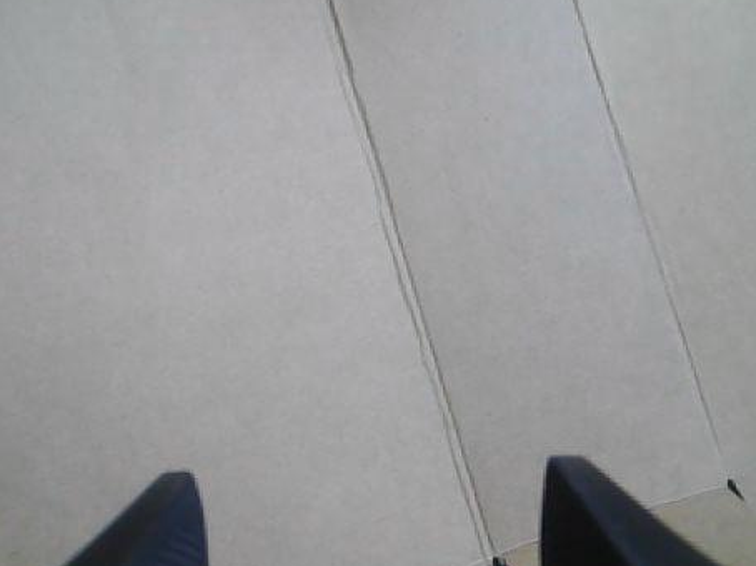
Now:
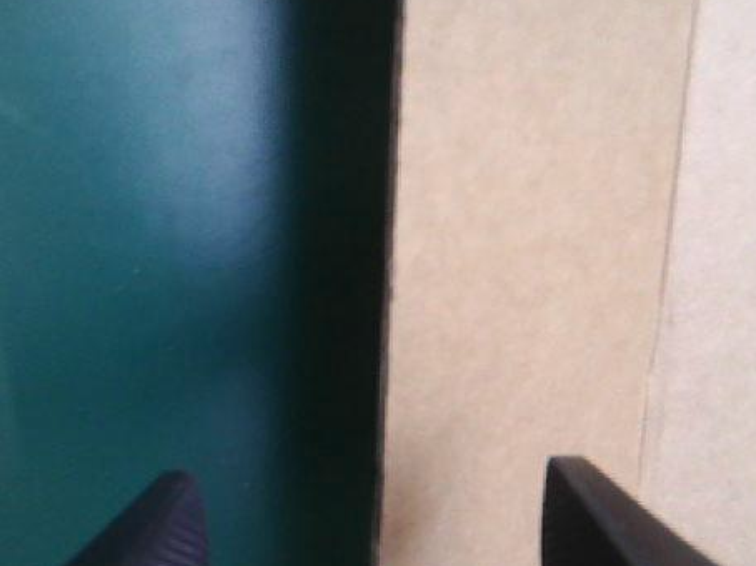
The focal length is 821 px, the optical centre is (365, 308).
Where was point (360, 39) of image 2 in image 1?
out of view
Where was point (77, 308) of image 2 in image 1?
out of view
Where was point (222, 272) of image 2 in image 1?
out of view
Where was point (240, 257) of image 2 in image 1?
out of view
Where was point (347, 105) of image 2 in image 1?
out of view
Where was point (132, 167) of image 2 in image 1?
out of view
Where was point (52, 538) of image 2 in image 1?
out of view
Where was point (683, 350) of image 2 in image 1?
out of view
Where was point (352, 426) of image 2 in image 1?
out of view
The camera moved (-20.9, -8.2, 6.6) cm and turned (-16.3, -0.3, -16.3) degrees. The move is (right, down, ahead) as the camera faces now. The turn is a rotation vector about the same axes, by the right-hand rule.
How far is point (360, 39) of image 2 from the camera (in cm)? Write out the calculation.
Same point in image 1: out of view, so can't triangulate
Depth by eye ≈ 16.8 cm
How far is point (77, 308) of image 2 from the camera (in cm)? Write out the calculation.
Same point in image 1: out of view, so can't triangulate
Depth by eye ≈ 16.5 cm
